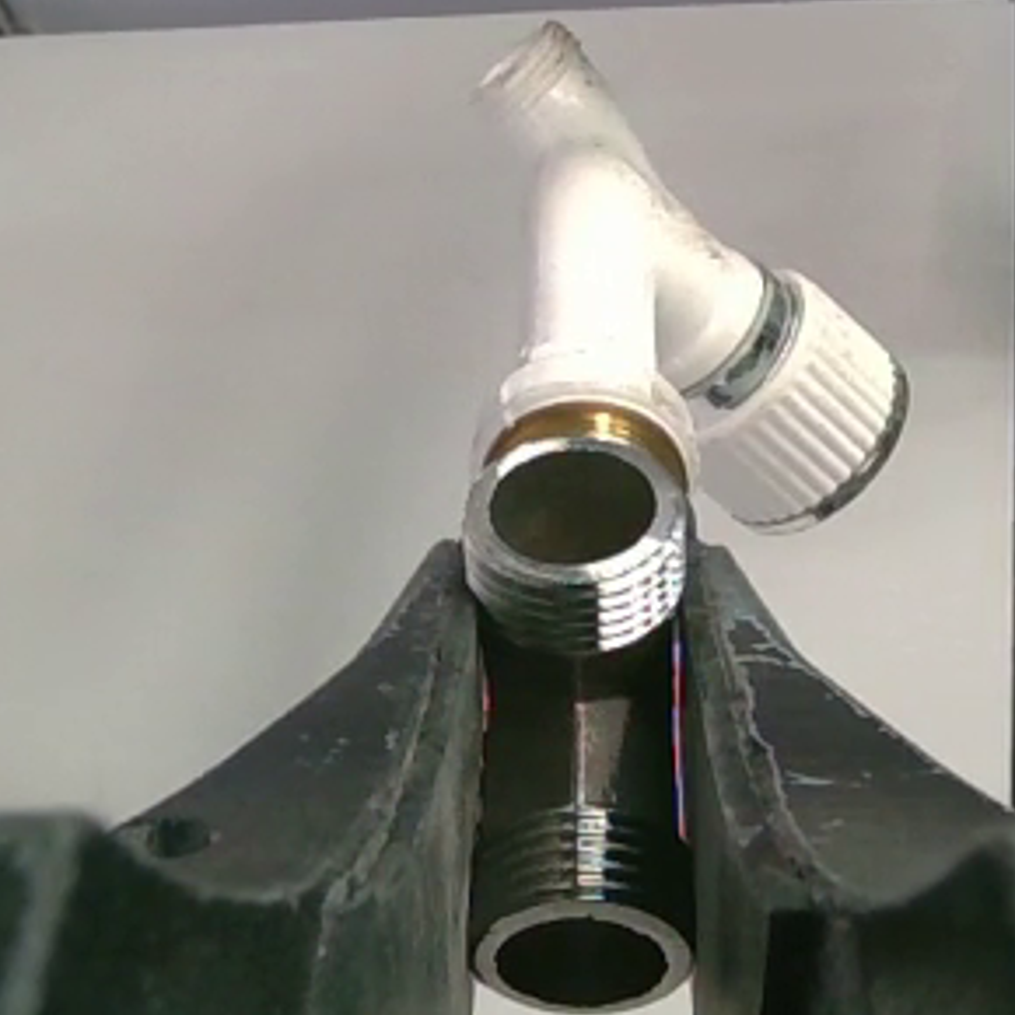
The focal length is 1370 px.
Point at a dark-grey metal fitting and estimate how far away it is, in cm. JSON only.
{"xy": [582, 883], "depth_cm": 11.5}
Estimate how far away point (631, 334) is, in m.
0.17
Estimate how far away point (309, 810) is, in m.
0.08
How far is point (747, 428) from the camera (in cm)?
21.8
